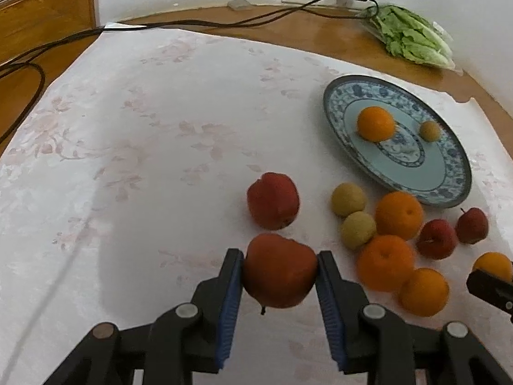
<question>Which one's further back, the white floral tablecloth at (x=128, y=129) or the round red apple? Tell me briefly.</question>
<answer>Probably the white floral tablecloth.</answer>
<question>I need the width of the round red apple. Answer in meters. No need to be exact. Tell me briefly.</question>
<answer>Roughly 0.03 m.</answer>
